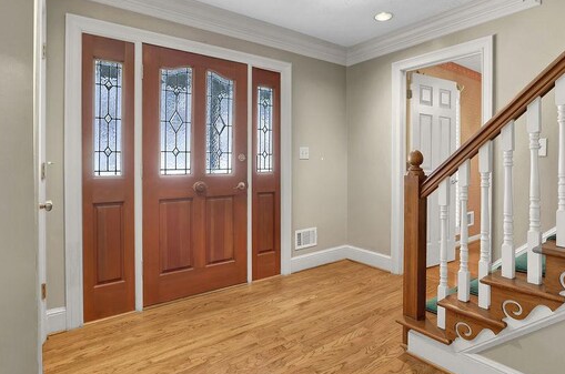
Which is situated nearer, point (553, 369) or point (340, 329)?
point (553, 369)

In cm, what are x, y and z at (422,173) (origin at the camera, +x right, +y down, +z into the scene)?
(82, -8, 188)

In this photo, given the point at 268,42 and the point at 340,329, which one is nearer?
the point at 340,329

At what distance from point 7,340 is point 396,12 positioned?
3144 millimetres

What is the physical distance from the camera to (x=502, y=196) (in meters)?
2.46

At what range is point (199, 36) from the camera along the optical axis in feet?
8.95

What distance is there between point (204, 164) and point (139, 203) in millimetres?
582

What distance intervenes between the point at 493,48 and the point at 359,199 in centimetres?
189

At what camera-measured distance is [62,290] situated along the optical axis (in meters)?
2.31

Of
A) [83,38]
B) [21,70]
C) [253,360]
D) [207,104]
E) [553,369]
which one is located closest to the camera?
[21,70]

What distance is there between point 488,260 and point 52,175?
2614mm

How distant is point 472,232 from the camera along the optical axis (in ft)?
14.5

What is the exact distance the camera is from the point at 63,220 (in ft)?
7.48

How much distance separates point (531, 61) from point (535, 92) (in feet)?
3.93

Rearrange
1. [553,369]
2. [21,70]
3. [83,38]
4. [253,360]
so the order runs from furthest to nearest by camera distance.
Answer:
[83,38] → [253,360] → [553,369] → [21,70]

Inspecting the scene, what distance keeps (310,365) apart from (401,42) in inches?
113

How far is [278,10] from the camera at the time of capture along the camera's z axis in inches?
107

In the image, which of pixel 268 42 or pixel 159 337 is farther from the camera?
pixel 268 42

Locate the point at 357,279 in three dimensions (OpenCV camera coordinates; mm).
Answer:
(736, 885, 3201)

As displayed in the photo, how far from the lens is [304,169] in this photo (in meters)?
3.45

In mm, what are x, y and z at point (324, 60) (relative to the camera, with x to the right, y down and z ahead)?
(464, -1377, 3518)

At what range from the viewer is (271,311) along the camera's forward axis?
2.55m

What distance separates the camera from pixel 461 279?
172cm
